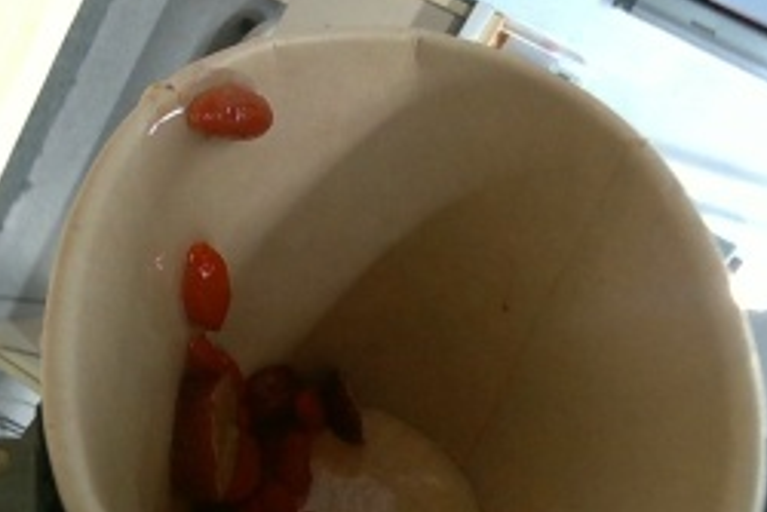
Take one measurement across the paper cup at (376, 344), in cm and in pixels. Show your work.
True size ≈ 7.4 cm
Endpoints: (47, 344), (750, 344)
Apparent size = 750 - 47 = 703 px
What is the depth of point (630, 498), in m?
0.082
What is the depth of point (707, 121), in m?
1.305
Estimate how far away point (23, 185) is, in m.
1.470
